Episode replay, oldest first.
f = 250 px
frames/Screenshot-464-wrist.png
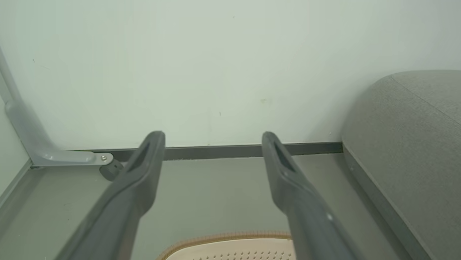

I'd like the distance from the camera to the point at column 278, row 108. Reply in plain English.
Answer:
The range from the camera to the point at column 278, row 108 is 72.6 cm.
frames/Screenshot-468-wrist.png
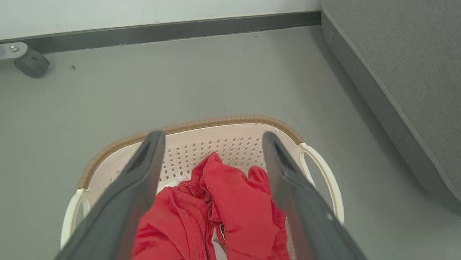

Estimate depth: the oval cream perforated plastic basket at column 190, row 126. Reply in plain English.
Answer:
Along the camera's viewing axis, the oval cream perforated plastic basket at column 190, row 126 is 35.9 cm out.
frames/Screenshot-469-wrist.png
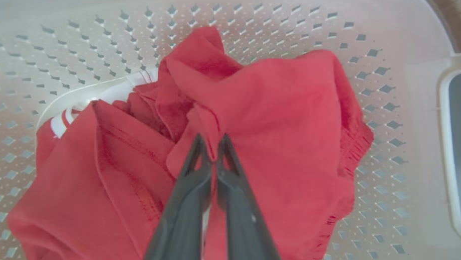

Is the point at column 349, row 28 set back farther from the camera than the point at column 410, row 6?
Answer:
yes
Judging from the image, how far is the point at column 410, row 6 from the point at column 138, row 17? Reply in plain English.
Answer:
A string stretched from the point at column 410, row 6 to the point at column 138, row 17 would measure 16.5 cm.
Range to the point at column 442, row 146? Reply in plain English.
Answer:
Measured from the camera, the point at column 442, row 146 is 15.1 cm away.
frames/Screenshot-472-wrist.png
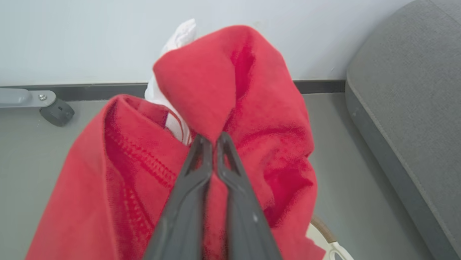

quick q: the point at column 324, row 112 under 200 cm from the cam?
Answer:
yes
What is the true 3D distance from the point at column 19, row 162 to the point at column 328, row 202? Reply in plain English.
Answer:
The 3D distance between the point at column 19, row 162 and the point at column 328, row 202 comes to 64.6 cm.
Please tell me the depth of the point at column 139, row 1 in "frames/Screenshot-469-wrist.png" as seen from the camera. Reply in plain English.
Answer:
The camera is separated from the point at column 139, row 1 in "frames/Screenshot-469-wrist.png" by 14.5 cm.
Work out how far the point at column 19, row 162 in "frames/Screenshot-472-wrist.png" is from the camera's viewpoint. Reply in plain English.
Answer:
The z-distance from the camera to the point at column 19, row 162 in "frames/Screenshot-472-wrist.png" is 45.2 cm.
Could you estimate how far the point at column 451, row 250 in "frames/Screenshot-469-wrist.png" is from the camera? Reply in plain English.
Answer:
The z-distance from the camera to the point at column 451, row 250 in "frames/Screenshot-469-wrist.png" is 14.8 cm.
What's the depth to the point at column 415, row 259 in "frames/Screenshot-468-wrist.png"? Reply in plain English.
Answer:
The distance from the camera to the point at column 415, row 259 in "frames/Screenshot-468-wrist.png" is 45.1 cm.
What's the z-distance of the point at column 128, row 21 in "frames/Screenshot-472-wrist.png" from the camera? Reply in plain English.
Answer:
The depth at the point at column 128, row 21 in "frames/Screenshot-472-wrist.png" is 45.1 cm.
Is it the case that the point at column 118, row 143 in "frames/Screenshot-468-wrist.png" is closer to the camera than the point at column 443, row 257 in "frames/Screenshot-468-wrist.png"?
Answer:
yes
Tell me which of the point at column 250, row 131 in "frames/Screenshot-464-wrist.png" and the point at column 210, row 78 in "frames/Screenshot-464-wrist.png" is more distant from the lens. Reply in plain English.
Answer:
Between the point at column 250, row 131 in "frames/Screenshot-464-wrist.png" and the point at column 210, row 78 in "frames/Screenshot-464-wrist.png", the greater distance from the camera belongs to the point at column 250, row 131 in "frames/Screenshot-464-wrist.png".
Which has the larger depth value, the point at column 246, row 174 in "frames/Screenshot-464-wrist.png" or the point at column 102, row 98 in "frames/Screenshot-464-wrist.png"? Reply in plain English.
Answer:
Given the point at column 246, row 174 in "frames/Screenshot-464-wrist.png" and the point at column 102, row 98 in "frames/Screenshot-464-wrist.png", the farther one from the lens is the point at column 246, row 174 in "frames/Screenshot-464-wrist.png".
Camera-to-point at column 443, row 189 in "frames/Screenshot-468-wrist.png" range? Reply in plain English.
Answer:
The point at column 443, row 189 in "frames/Screenshot-468-wrist.png" has a depth from the camera of 41.8 cm.
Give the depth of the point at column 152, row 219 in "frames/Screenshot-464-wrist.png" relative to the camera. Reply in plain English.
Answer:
The point at column 152, row 219 in "frames/Screenshot-464-wrist.png" lies at roughly 59.9 cm from the camera.
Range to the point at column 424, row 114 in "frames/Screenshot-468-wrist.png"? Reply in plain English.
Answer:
From where the picture was taken, the point at column 424, row 114 in "frames/Screenshot-468-wrist.png" is about 42.0 cm away.
